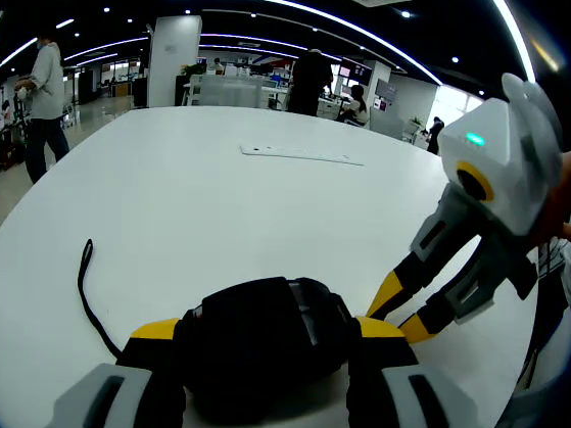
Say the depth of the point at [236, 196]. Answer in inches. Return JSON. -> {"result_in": 10.7}
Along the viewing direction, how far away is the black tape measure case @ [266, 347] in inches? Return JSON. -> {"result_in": 2.6}
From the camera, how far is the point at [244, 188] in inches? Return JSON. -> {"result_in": 11.5}
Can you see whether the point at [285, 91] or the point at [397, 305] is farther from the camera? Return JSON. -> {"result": "point at [285, 91]"}
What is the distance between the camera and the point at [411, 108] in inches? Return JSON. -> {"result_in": 204.5}
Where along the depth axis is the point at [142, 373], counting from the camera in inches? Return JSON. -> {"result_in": 1.9}
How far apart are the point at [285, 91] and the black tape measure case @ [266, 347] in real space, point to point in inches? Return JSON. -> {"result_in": 138.3}
